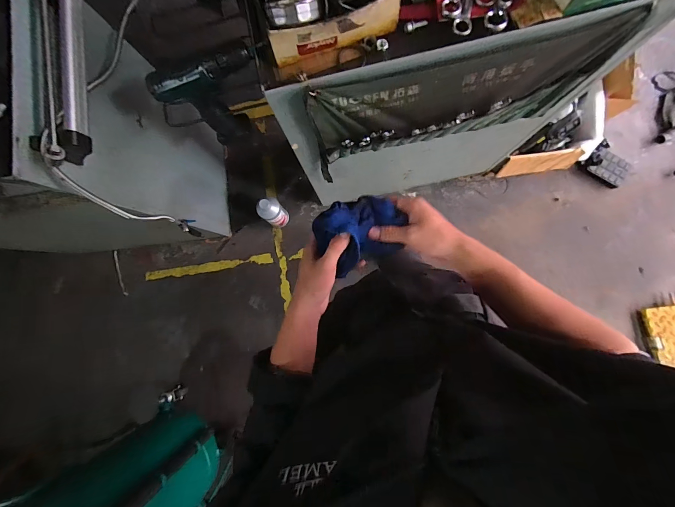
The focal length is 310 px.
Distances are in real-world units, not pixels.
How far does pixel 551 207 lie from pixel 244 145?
4.725 feet

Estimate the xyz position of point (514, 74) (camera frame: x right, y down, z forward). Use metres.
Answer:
(0.316, -0.321, 0.551)

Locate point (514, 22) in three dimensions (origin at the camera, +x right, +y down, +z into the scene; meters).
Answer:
(0.275, -0.358, 0.479)

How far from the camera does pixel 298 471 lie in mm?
239

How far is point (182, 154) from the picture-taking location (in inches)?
40.91

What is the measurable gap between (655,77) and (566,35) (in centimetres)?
151.4

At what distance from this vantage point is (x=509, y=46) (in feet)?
1.644

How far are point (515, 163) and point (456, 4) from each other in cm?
92.3

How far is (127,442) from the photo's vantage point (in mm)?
1174

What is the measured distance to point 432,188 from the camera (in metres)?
1.462

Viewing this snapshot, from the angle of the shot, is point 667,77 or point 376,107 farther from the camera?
point 667,77

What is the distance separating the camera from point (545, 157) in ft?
4.033

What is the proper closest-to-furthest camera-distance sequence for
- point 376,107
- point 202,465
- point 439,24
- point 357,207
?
point 357,207
point 439,24
point 376,107
point 202,465

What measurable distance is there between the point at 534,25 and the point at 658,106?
152.8 cm

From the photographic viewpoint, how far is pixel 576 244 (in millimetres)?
1406

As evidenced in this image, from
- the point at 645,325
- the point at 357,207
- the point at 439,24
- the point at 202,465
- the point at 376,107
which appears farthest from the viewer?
the point at 645,325

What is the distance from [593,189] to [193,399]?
6.721ft

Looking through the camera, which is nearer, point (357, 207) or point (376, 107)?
point (357, 207)

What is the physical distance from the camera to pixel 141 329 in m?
1.503

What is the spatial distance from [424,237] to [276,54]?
361 millimetres

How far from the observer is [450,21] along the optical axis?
485 mm

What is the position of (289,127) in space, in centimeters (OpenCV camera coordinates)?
(-9.7, -25.4, 62.3)

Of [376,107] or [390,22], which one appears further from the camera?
[376,107]
